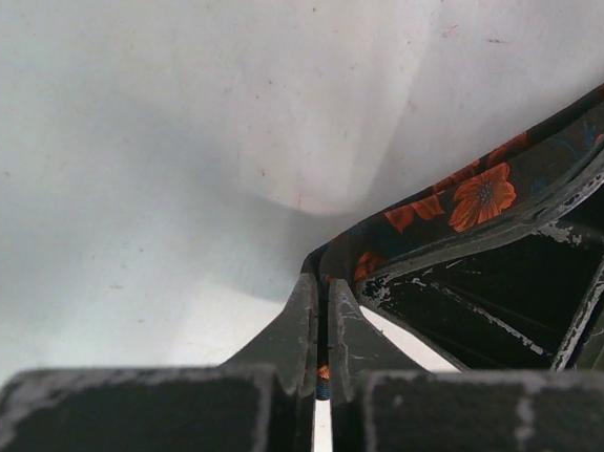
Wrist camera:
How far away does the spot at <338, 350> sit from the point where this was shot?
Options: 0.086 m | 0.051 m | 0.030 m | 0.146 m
0.086 m
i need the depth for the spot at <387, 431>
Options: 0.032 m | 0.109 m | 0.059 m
0.032 m
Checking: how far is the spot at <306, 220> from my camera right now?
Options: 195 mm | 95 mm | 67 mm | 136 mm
195 mm
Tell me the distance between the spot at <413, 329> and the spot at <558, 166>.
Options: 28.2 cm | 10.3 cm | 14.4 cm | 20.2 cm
14.4 cm
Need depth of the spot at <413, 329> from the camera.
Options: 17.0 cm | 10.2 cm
17.0 cm
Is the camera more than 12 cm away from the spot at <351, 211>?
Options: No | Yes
Yes
